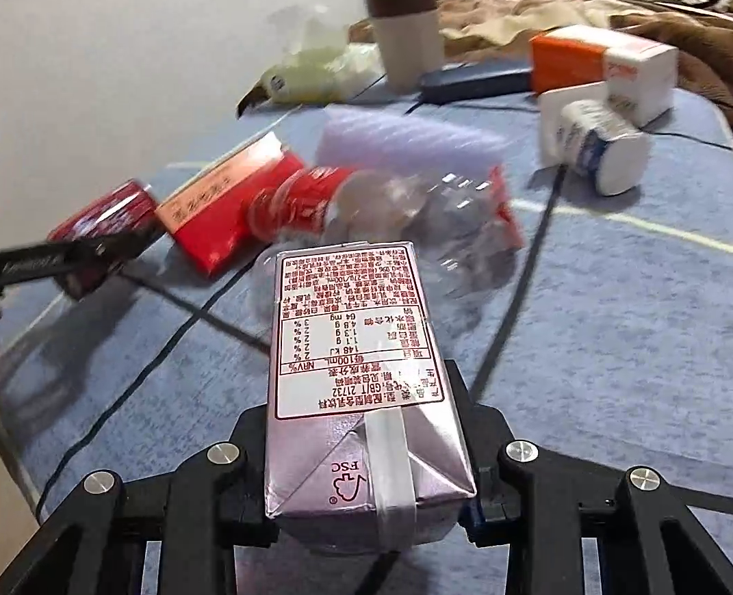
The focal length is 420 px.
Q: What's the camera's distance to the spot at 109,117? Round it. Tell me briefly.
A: Approximately 106 cm.
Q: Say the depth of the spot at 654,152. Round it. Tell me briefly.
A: Somewhere near 26 cm.
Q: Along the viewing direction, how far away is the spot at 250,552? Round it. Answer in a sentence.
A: The camera is 13 cm from the spot at 250,552.
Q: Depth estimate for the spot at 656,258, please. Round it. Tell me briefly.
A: Maybe 19 cm.
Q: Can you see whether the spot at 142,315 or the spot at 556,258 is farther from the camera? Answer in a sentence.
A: The spot at 142,315 sits farther back.
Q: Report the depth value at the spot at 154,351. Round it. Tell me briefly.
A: Estimated at 22 cm.
